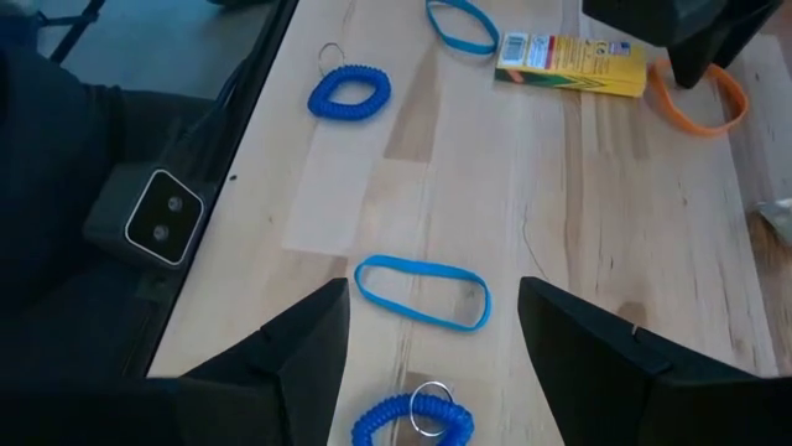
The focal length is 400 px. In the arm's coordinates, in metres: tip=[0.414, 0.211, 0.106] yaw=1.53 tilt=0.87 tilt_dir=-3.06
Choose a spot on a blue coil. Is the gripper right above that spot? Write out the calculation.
Blue coil: at (415, 420)
Where the gripper would land: (455, 362)
Offset right in the image ≈ -0.021 m
Offset up in the image ≈ -0.028 m
Image right, in the arm's axes = (cos(yaw), sin(yaw)) = (cos(1.53), sin(1.53)) = (0.041, 0.999)
Image up, in the arm's axes = (-sin(yaw), cos(yaw)) = (-0.999, 0.041)
Move = offset right · image right + offset up · image up = -0.021 · (0.041, 0.999) + (-0.028) · (-0.999, 0.041) = (0.027, -0.022) m
New position = tip + move = (0.414, 0.211) + (0.027, -0.022) = (0.441, 0.189) m
Length of the move = √(0.027² + (-0.022)²) = 0.035 m
Lined up (within 0.02 m)? 0.035 ≥ 0.02, so no
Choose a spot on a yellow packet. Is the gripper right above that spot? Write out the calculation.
Yellow packet: at (572, 65)
Where the gripper would land: (455, 362)
Offset right in the image ≈ 0.088 m
Offset up in the image ≈ 0.184 m
Image right, in the arm's axes = (cos(yaw), sin(yaw)) = (cos(1.53), sin(1.53)) = (0.041, 0.999)
Image up, in the arm's axes = (-sin(yaw), cos(yaw)) = (-0.999, 0.041)
Move = offset right · image right + offset up · image up = 0.088 · (0.041, 0.999) + 0.184 · (-0.999, 0.041) = (-0.180, 0.095) m
New position = tip + move = (0.414, 0.211) + (-0.180, 0.095) = (0.234, 0.306) m
Length of the move = √((-0.180)² + 0.095²) = 0.204 m
Lined up (within 0.02 m)? 0.204 ≥ 0.02, so no
